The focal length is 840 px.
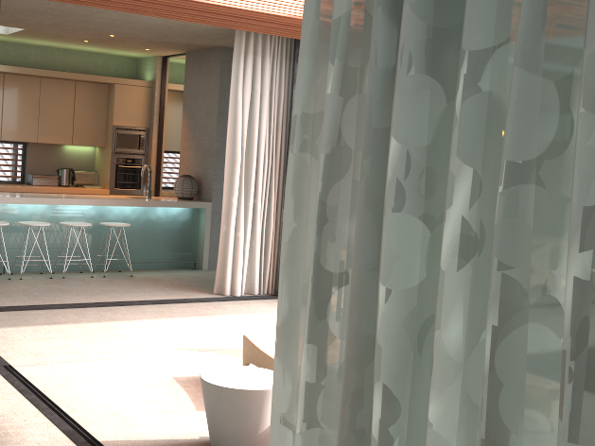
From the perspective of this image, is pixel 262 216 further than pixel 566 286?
Yes

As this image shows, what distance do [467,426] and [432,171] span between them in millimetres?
543

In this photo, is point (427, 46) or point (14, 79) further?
point (14, 79)

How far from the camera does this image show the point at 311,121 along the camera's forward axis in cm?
220

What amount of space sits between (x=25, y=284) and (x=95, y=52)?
4.78m

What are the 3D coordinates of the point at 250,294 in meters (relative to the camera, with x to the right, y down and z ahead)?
(-0.53, 0.80, 9.40)

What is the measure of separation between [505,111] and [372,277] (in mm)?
491

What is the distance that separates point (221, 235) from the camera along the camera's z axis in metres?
9.19

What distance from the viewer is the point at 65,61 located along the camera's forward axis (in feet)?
40.4

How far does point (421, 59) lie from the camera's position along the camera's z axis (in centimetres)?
181

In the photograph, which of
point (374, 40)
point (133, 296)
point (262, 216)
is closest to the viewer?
point (374, 40)

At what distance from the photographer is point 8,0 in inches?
321

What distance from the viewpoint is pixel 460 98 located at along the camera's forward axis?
1747mm

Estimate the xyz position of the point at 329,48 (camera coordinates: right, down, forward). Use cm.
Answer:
(8, -45, 214)

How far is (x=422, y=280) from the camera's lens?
1.86m

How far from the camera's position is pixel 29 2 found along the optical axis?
818 centimetres

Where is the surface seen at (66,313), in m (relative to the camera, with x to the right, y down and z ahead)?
(-2.16, 0.84, 7.72)

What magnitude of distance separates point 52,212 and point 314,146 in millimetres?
8259

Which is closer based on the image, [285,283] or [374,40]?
[374,40]

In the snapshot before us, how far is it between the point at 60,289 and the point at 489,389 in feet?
25.3

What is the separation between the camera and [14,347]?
6332mm

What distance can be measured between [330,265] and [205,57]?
940cm

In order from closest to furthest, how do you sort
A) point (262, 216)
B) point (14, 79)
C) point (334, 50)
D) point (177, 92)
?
point (334, 50)
point (262, 216)
point (14, 79)
point (177, 92)
